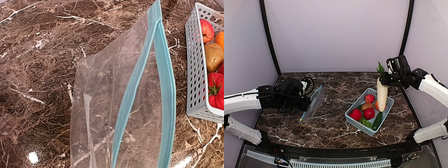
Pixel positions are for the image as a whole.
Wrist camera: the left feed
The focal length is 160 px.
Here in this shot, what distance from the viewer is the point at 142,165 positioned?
9.95 inches

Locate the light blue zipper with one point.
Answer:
(132,101)

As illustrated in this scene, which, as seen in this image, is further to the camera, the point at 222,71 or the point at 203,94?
the point at 222,71

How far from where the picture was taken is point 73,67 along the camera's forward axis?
1.035 feet

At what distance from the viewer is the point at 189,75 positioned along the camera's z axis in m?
0.324

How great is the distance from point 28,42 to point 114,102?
240mm

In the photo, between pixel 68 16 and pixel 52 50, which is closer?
pixel 52 50

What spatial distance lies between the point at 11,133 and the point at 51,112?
0.090 meters

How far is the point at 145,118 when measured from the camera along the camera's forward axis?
28.9 cm

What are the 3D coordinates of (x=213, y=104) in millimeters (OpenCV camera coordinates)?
(180, 35, 245)

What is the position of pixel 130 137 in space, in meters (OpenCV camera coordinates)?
(0.033, 0.095, 0.271)

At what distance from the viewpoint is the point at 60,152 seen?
9.76 inches

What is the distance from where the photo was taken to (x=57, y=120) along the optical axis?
270mm

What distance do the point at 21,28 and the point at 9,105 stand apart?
20.0cm

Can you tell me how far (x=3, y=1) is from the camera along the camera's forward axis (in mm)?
402

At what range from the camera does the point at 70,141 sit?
25.8 centimetres

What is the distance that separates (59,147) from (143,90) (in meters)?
0.191

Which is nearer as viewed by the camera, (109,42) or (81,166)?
(81,166)
